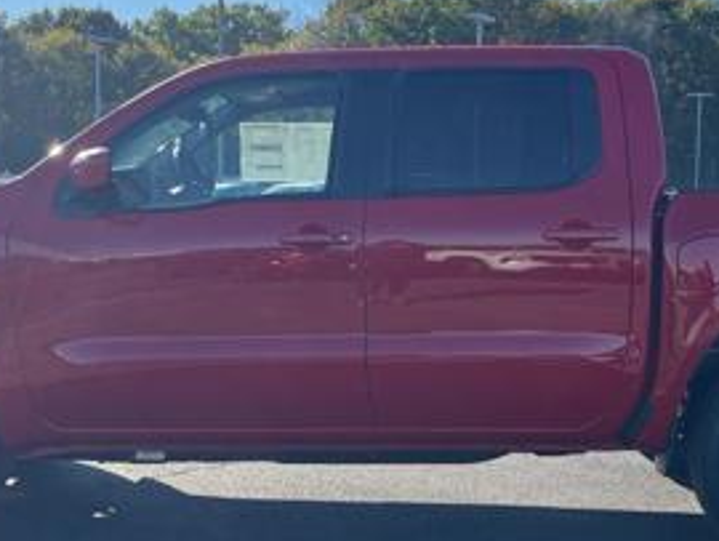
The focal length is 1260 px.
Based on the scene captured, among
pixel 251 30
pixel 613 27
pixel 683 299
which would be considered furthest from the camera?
pixel 251 30

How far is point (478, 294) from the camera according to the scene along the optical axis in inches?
191

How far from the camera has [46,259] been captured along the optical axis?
4.93 meters

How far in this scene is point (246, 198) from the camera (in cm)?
495

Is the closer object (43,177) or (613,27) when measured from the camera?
(43,177)

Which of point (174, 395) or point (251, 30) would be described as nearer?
point (174, 395)

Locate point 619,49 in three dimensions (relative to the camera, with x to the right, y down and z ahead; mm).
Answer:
(1087, -927, 5269)

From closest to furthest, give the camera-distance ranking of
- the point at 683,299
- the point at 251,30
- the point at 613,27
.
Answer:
the point at 683,299
the point at 613,27
the point at 251,30

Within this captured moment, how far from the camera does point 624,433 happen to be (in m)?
5.05

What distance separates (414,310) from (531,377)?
53cm

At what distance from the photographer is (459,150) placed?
4.99m

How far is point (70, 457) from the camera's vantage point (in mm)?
5183

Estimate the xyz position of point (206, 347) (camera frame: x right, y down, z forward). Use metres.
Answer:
(-0.60, 0.30, 4.91)

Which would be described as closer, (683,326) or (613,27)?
(683,326)

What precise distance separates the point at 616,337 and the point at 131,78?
2141 inches

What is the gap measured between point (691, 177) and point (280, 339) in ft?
120

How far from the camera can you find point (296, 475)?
21.9 ft

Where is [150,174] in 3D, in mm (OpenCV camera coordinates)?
(-838, -385, 5020)

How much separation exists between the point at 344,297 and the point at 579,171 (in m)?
1.04

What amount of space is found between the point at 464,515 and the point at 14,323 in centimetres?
229

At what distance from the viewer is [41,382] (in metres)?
4.99

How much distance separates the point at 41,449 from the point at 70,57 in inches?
2092

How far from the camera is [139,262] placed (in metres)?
4.90
